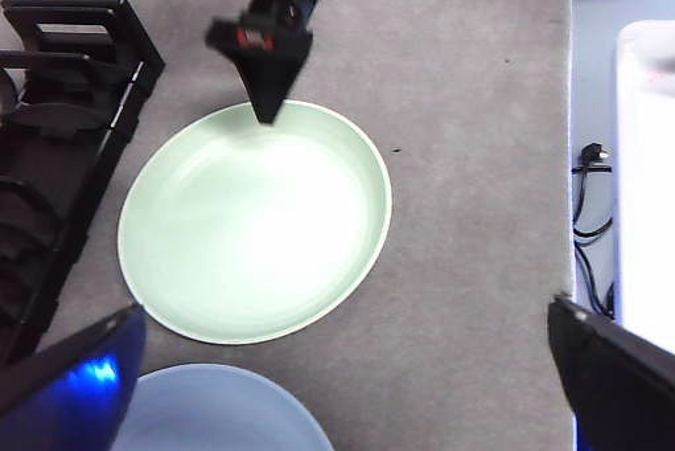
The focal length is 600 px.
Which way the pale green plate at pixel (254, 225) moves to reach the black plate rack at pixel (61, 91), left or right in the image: left.
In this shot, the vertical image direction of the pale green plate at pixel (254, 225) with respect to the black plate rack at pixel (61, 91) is down.
